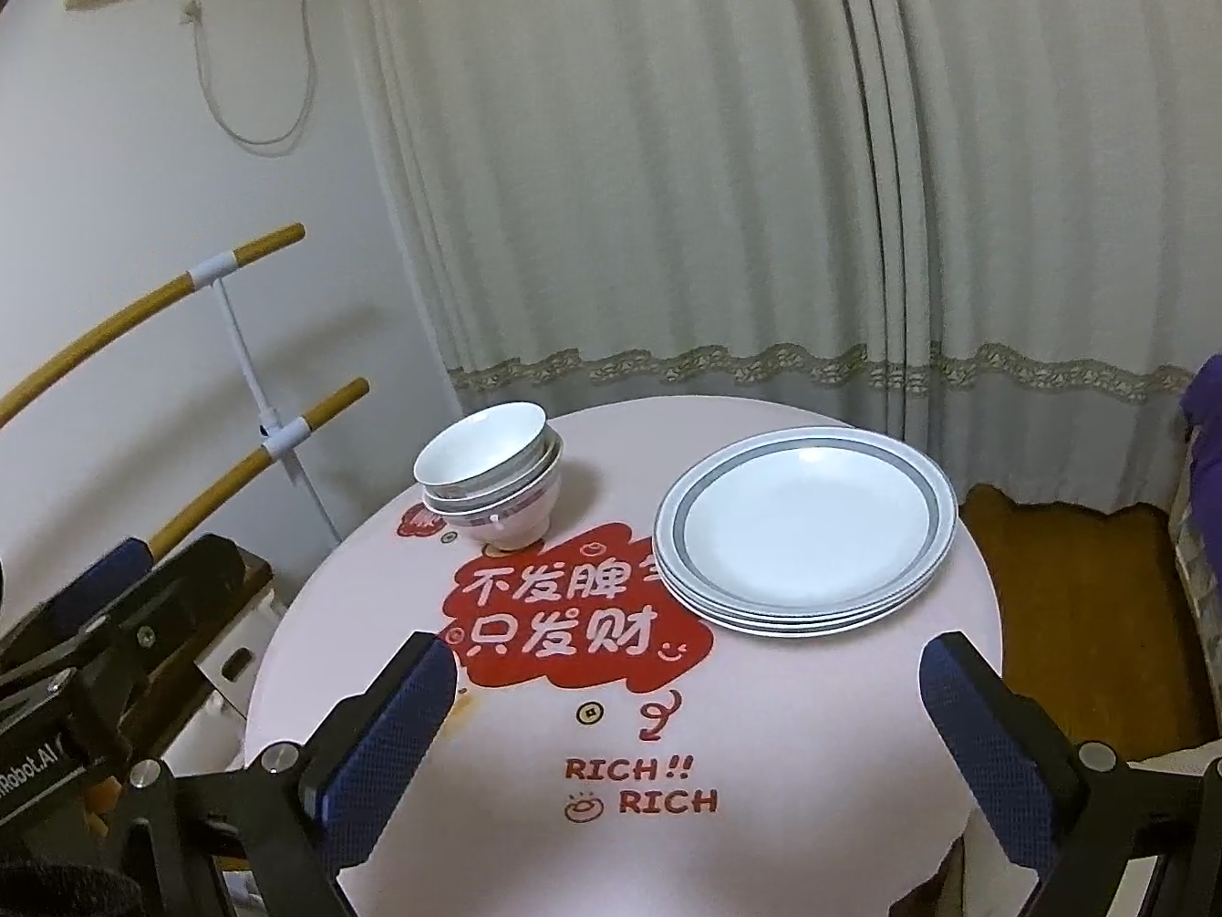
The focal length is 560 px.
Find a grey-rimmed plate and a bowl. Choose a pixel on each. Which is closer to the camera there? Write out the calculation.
Grey-rimmed plate: at (810, 522), depth ≈ 37.2 cm
Bowl: at (475, 453), depth ≈ 46.2 cm
Depths: 37.2 < 46.2
Answer: grey-rimmed plate
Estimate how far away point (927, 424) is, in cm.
119.8
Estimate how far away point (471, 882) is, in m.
0.211
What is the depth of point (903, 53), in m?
0.760
